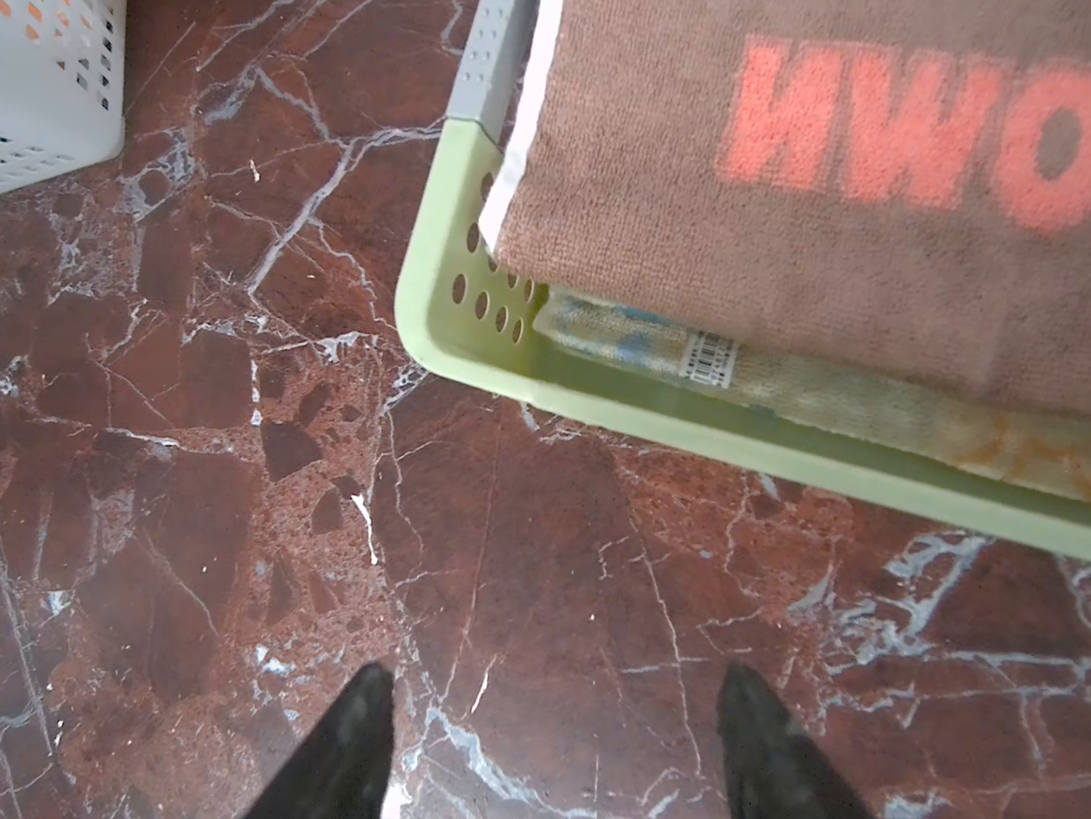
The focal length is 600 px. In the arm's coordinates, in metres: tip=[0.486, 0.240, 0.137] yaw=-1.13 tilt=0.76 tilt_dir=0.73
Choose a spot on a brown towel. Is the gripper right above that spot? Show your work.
Brown towel: at (977, 116)
Spot straight below the gripper: (633, 596)
Offset right in the picture ≈ 0.101 m
Offset up in the picture ≈ 0.117 m
Picture right, in the arm's axes = (cos(yaw), sin(yaw)) = (cos(-1.13), sin(-1.13)) = (0.427, -0.904)
Picture up, in the arm's axes = (-sin(yaw), cos(yaw)) = (0.904, 0.427)
Move = offset right × picture right + offset up × picture up = 0.101 × (0.427, -0.904) + 0.117 × (0.904, 0.427) = (0.149, -0.041) m
New position = tip + move = (0.486, 0.240) + (0.149, -0.041) = (0.635, 0.199) m
Distance to move = √(0.149² + (-0.041)²) = 0.155 m
Lined up (within 0.02 m)? 0.155 ≥ 0.02, so no
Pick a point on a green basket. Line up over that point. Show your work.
Green basket: at (467, 307)
Spot straight below the gripper: (633, 596)
Offset right in the picture ≈ -0.038 m
Offset up in the picture ≈ 0.082 m
Picture right, in the arm's axes = (cos(yaw), sin(yaw)) = (cos(-1.13), sin(-1.13)) = (0.427, -0.904)
Picture up, in the arm's axes = (-sin(yaw), cos(yaw)) = (0.904, 0.427)
Move = offset right × picture right + offset up × picture up = -0.038 × (0.427, -0.904) + 0.082 × (0.904, 0.427) = (0.058, 0.069) m
New position = tip + move = (0.486, 0.240) + (0.058, 0.069) = (0.544, 0.309) m
Distance to move = √(0.058² + 0.069²) = 0.090 m
Lined up before moving (within 0.02 m)? 0.090 ≥ 0.02, so no
